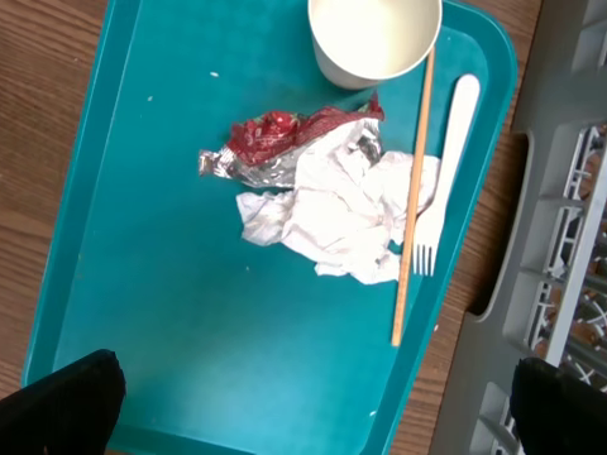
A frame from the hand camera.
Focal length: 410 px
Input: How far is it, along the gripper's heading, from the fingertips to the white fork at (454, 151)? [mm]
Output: 245 millimetres
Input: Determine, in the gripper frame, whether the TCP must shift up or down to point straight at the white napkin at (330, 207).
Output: down
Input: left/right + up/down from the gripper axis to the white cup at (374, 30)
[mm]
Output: 33 millimetres to the right, 70 millimetres up
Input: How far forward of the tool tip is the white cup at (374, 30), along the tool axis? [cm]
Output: 19 centimetres
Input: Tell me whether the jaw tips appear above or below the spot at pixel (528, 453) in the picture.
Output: above
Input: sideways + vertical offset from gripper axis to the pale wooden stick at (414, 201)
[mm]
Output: 75 millimetres to the right, 51 millimetres down
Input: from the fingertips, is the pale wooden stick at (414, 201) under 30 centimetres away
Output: yes
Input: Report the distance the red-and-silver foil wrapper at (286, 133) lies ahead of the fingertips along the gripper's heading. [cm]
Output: 20 centimetres
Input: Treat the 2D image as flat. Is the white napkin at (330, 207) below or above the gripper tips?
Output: above
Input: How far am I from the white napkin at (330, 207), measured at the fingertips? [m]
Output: 0.20 metres
